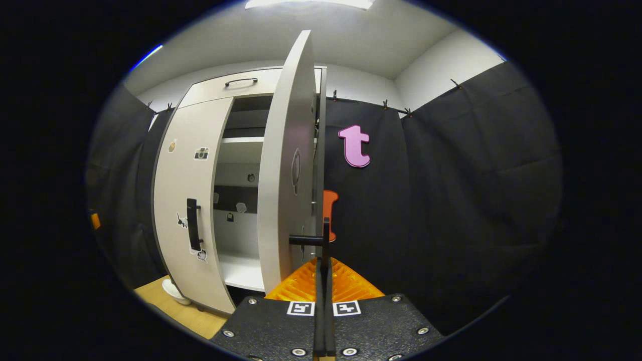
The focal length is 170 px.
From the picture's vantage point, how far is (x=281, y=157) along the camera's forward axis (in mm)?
137

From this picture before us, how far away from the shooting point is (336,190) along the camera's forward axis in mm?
971

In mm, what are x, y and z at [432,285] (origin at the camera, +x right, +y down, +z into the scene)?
(656, 683, 600)

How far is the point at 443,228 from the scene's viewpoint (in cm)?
69.2

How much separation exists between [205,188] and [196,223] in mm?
104

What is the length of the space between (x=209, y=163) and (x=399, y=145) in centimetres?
121.1

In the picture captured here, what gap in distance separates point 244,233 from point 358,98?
2.32m

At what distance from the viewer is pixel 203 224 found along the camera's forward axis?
31.9 centimetres

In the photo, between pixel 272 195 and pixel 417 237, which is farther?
pixel 417 237

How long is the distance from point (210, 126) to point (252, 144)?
0.493ft

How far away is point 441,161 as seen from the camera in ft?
2.56

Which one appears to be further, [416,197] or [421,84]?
[421,84]

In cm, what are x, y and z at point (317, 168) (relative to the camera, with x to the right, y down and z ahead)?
(-1.0, -4.1, 35.7)

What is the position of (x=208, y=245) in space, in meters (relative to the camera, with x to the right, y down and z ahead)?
(-0.294, 0.180, 0.314)

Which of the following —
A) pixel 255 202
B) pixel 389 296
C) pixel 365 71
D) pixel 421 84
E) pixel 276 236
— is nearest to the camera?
pixel 389 296

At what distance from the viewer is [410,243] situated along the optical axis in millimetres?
914

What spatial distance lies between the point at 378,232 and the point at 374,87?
8.287ft

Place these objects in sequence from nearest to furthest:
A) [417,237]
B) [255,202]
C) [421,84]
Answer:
[255,202], [417,237], [421,84]

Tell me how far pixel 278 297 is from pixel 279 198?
0.09m

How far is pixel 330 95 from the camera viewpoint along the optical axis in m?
1.24

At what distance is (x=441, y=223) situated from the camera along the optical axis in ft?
2.36

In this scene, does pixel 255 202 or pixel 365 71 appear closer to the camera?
pixel 255 202

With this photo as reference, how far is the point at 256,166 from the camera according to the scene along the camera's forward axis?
27.67 inches
